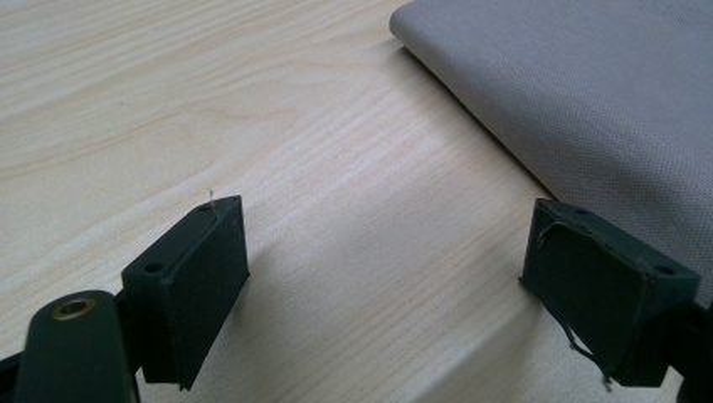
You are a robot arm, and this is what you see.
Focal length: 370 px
Query: does the camera sit more than 7 inches from the spot at pixel 316,104
Format: JSON
Result: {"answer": false}
Query: Depth to the spot at pixel 505,74, please. Use inches. Format: JSON
Result: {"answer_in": 4}
Query: camera to the spot at pixel 409,366 distance pls
Use inches. Format: JSON
Result: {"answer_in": 4}
Query: the spot at pixel 209,59 vs the spot at pixel 550,130, which is further away
Format: JSON
Result: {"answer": "spot at pixel 209,59"}
Query: is the camera less than 7 inches away from the spot at pixel 631,93
Format: JSON
Result: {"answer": true}
Query: How far away does the spot at pixel 327,256 sit from the point where this was shot? Use inches. Format: JSON
Result: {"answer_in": 4}
Query: Find the distance between the spot at pixel 505,74 and the spot at pixel 327,256. Use inches. Format: JSON
Result: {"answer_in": 3}
